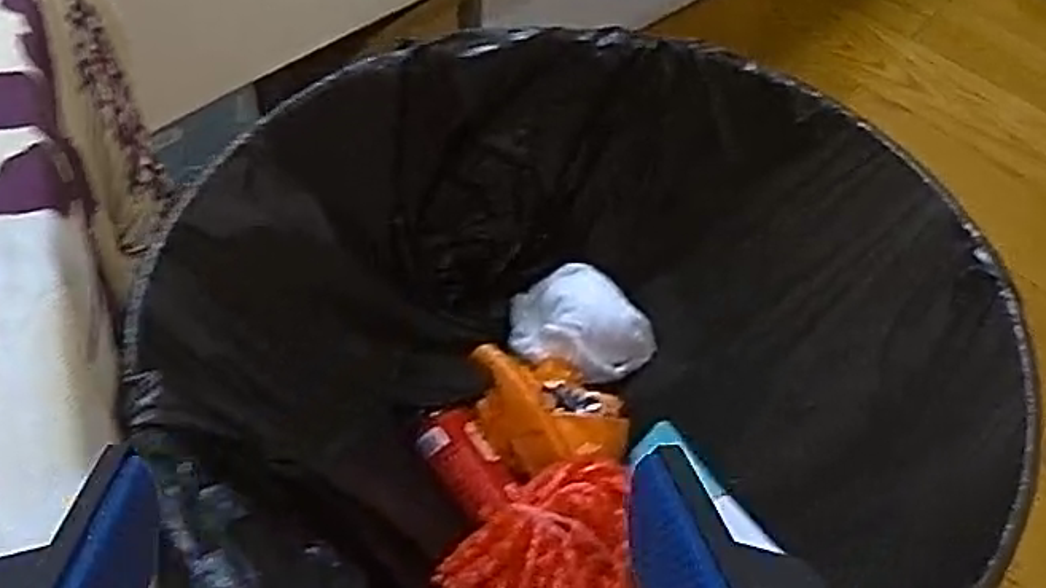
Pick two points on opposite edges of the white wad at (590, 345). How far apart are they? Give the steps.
Real size ≈ 5.0 cm
Endpoints: (536, 286), (621, 379)
Size in the image = sqrt((621 - 536)^2 + (379 - 286)^2) = 126 px
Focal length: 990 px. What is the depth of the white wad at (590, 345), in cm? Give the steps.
Depth = focal length * real size / size in the image = 990 * 5.0 / 126 = 39.3 cm
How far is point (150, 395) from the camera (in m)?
0.25
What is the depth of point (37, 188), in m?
0.23
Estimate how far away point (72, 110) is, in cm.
33.6
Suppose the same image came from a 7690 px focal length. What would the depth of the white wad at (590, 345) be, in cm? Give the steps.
Depth = focal length * real size / size in the image = 7690 * 5.0 / 126 = 305.2 cm
